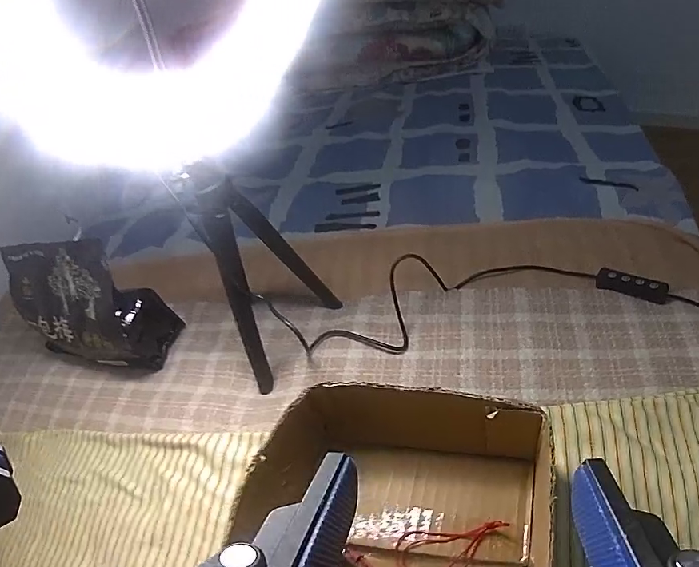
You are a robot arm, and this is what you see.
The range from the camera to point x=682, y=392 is 298mm.
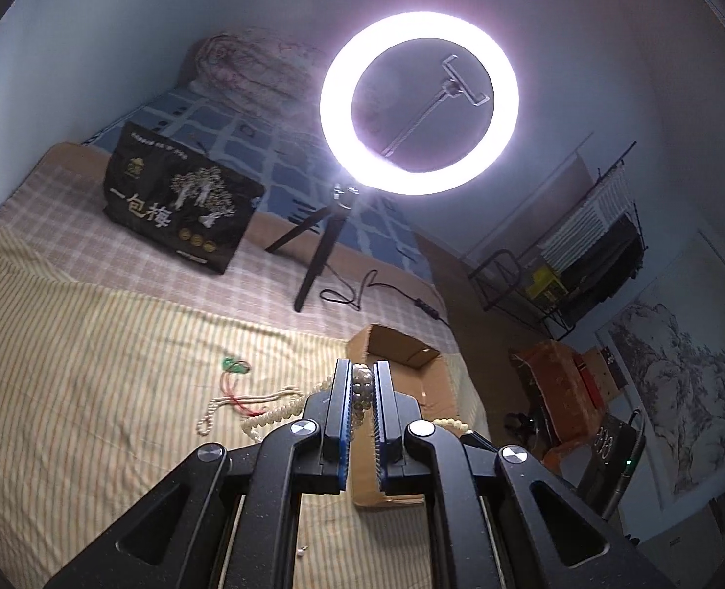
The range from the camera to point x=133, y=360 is 249mm.
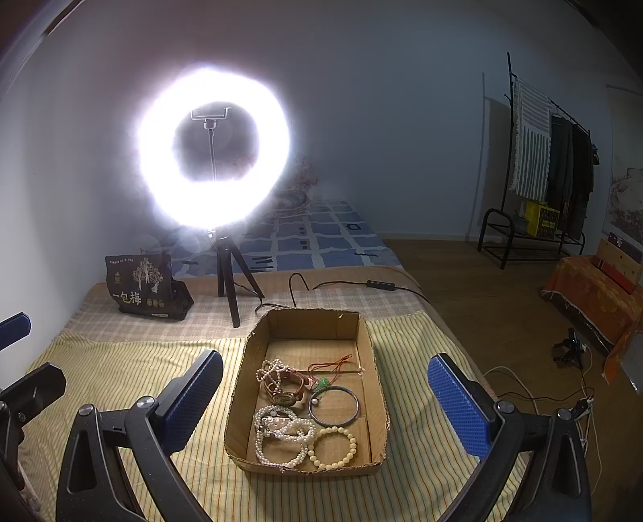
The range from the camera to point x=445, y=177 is 1654mm.
